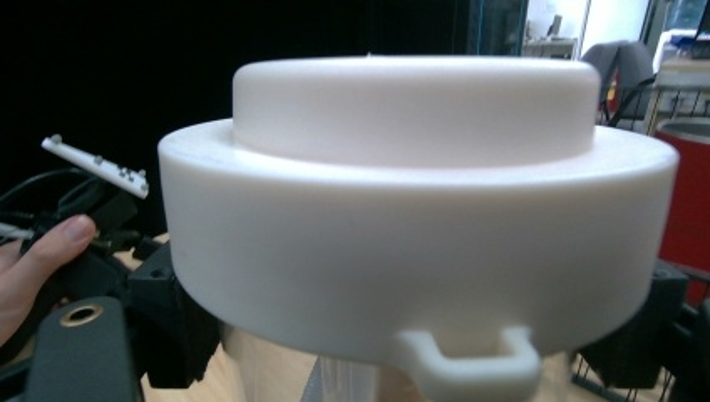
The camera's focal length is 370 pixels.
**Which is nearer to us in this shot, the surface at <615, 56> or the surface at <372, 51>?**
The surface at <372, 51>

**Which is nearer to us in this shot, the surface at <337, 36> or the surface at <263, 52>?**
The surface at <263, 52>

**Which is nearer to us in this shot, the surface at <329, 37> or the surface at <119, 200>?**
The surface at <119, 200>

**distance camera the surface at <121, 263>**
Approx. 0.9 ft

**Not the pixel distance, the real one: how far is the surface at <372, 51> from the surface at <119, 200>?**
Approx. 4.6 ft

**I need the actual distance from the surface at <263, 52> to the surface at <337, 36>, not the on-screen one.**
Approx. 1.2 ft

